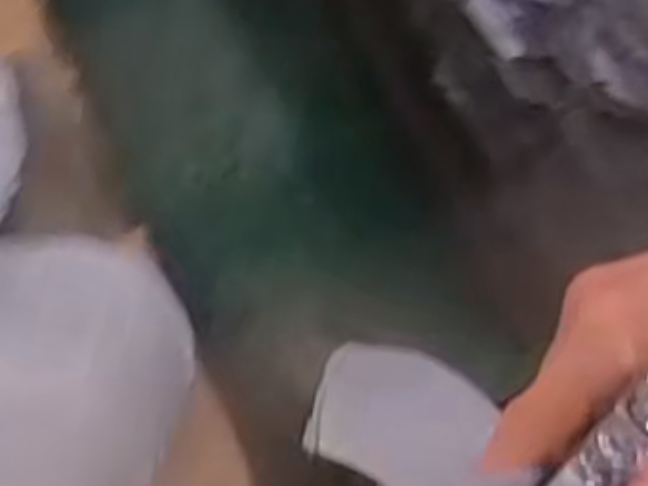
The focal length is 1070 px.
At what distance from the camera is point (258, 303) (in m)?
1.400

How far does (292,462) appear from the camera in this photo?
54.06 inches

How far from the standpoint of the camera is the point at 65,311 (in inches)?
25.43

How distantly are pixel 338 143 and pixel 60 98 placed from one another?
2.570 feet

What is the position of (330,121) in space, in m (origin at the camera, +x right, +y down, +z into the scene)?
(0.009, -0.172, 1.498)

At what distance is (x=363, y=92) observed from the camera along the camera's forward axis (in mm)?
1494

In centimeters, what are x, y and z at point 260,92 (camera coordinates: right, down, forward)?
(-9.0, -21.3, 149.4)

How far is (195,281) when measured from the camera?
138.5 cm

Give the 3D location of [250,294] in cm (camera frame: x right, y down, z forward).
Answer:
(-9.6, 6.6, 139.8)

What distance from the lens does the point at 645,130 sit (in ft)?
3.341

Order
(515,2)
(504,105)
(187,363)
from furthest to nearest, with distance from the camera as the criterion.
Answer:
(504,105)
(515,2)
(187,363)

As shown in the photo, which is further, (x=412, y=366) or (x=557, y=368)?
(x=412, y=366)

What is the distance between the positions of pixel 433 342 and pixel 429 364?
0.899 meters

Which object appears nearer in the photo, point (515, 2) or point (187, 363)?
point (187, 363)

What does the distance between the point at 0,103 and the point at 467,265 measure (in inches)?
32.98

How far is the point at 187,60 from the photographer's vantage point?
1483mm

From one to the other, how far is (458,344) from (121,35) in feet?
2.048

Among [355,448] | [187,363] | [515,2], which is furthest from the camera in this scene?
[515,2]

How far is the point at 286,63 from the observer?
1.494 m

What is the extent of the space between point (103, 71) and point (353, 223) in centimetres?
40.9

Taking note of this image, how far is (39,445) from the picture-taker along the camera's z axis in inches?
24.17

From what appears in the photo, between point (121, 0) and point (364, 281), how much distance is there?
0.519 metres

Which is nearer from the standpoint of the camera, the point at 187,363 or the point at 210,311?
the point at 187,363
